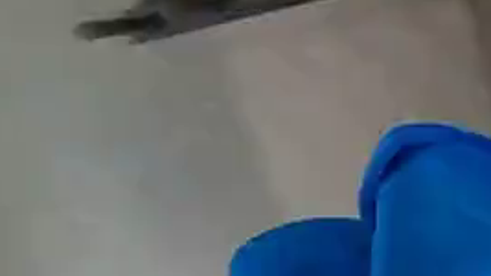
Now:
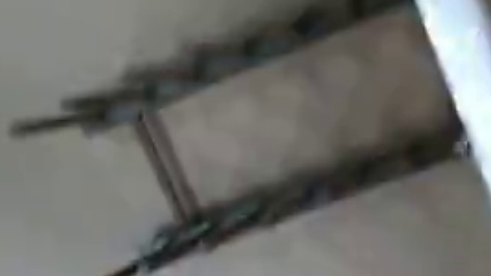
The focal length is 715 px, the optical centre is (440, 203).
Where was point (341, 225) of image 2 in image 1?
[378, 18]
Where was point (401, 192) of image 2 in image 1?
out of view
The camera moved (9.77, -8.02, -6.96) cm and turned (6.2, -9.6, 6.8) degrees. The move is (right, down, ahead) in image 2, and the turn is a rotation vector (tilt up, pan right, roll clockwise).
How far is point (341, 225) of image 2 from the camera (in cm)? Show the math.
Match in image 1: (378, 18)
Lens distortion: small
Corrected for the turn = (378, 18) rotated by (-6.2, 9.6, -6.8) degrees = (481, 100)
Parallax in x = 481 − 341 = 140 px
Pixels from centre = 481 − 440 = 41 px
Depth = (focal length × move right − pixels from centre × move ahead) ÷ parallax = (715 × 9.77 − 41 × (-6.96)) ÷ 140 = (6985.55 − (-285.36)) ÷ 140 = 7270.91 ÷ 140 = 51.9 cm
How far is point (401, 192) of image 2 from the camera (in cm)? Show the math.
Match in image 1: out of view, so can't triangulate
Estimated depth ≈ 50.7 cm
